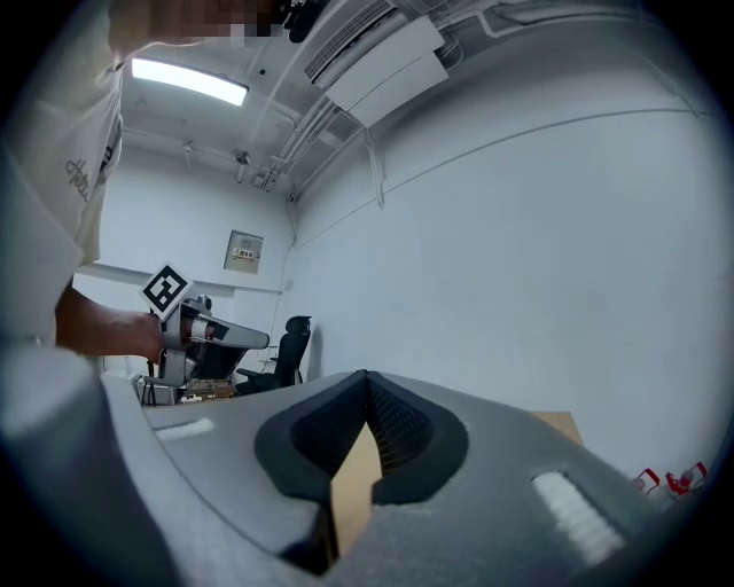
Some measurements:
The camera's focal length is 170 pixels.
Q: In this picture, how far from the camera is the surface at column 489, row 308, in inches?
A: 27.2 inches
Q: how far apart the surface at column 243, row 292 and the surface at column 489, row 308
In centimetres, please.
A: 250.8 centimetres
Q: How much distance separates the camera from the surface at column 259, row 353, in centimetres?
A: 203.4 centimetres
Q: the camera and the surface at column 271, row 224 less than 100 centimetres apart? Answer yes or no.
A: no
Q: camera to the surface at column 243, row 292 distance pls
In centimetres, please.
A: 196.8 centimetres
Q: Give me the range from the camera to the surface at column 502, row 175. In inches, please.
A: 26.1 inches
